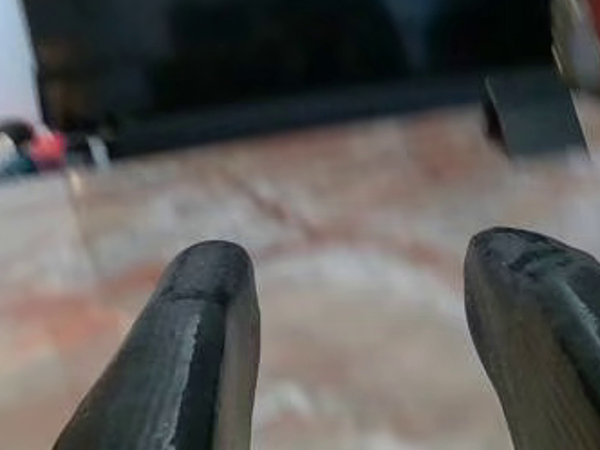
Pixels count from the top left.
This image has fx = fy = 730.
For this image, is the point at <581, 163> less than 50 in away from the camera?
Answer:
Yes
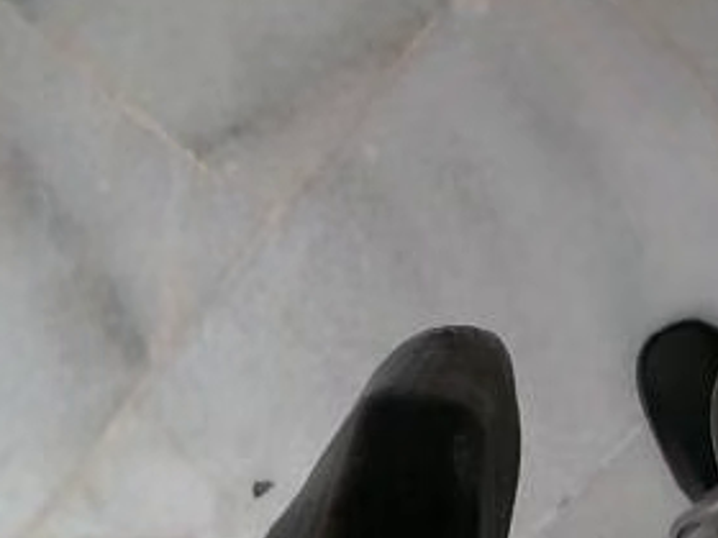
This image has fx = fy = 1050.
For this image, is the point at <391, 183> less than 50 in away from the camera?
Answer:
Yes
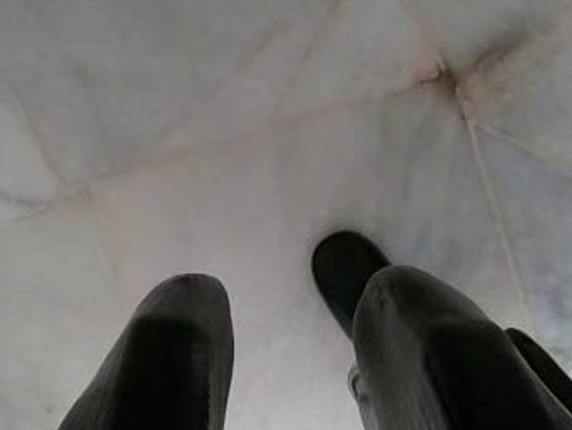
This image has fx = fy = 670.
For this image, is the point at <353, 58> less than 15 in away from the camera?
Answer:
No
